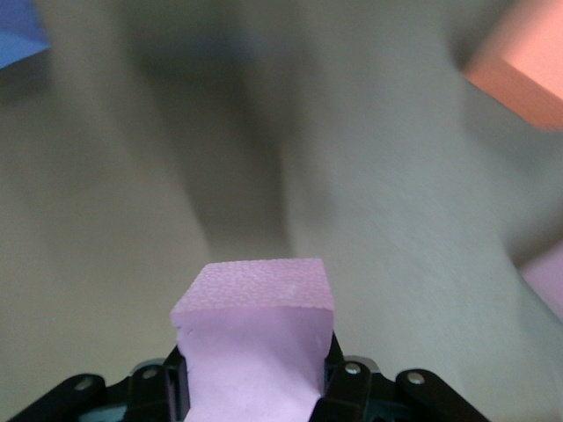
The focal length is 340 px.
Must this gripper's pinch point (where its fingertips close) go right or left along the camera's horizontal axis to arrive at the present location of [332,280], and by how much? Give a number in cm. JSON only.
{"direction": "right", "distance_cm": 4.9}

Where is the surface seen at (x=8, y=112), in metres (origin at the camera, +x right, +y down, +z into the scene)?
(-0.223, -0.081, 0.273)

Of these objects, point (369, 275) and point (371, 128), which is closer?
point (371, 128)

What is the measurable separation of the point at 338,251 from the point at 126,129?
0.190 m

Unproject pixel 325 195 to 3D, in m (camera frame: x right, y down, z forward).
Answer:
(0.031, -0.012, 0.253)

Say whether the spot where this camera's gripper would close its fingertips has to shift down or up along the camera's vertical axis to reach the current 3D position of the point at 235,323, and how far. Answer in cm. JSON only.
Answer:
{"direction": "up", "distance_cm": 1.8}

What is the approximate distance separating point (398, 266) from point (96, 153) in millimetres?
254

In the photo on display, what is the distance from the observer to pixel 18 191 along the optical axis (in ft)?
0.948

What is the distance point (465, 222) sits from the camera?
0.244 meters

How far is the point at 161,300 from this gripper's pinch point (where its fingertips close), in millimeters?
162

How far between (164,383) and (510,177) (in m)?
0.244

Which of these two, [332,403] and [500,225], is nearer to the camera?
[332,403]

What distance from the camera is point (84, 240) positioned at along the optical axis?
29.1 centimetres

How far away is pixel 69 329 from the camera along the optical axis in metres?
0.315

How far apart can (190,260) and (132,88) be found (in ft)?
0.463

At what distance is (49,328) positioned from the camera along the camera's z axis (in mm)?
317

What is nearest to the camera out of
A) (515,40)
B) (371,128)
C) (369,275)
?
(515,40)

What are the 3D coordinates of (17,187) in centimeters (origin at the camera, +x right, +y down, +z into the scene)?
(-22.8, -2.1, 28.8)

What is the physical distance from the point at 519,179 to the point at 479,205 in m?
0.030

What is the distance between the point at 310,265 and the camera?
0.546ft

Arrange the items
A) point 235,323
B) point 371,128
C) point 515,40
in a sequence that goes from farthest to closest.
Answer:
point 371,128 > point 515,40 > point 235,323

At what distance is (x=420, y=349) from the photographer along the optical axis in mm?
271

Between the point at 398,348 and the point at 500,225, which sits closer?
the point at 500,225

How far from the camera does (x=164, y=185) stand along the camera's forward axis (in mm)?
270

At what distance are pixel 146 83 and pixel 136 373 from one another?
0.212m

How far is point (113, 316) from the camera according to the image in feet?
1.003

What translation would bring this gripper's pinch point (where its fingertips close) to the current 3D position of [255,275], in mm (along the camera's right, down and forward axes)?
(-2, -31, -7)
